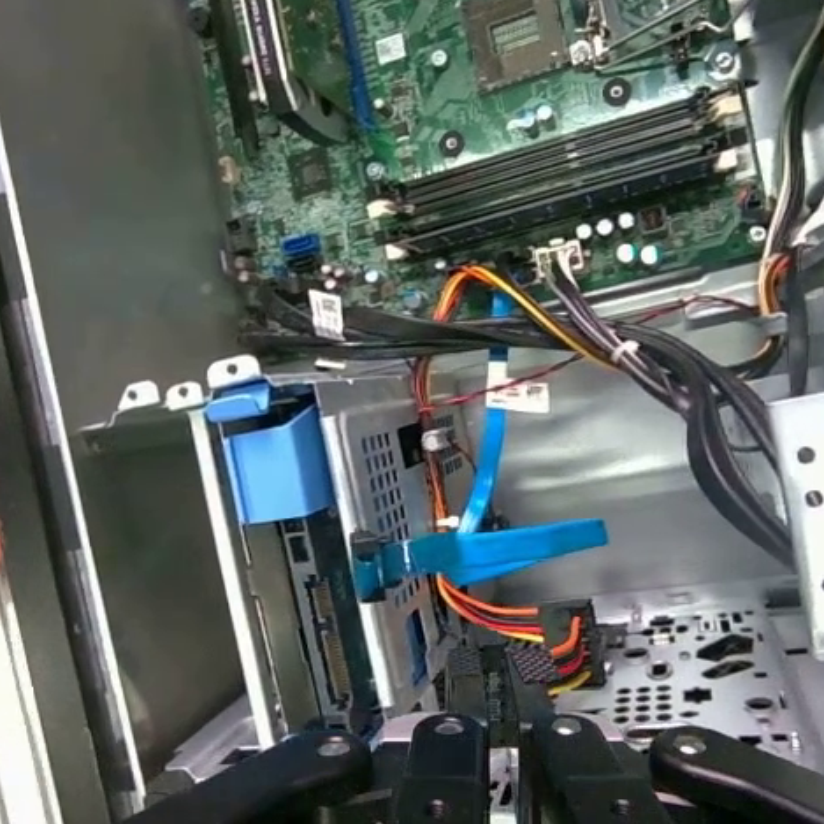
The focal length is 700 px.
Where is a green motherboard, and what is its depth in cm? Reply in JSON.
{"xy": [534, 123], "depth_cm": 30.3}
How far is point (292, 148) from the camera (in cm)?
34.0
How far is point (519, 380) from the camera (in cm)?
27.1
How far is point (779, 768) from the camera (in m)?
0.094
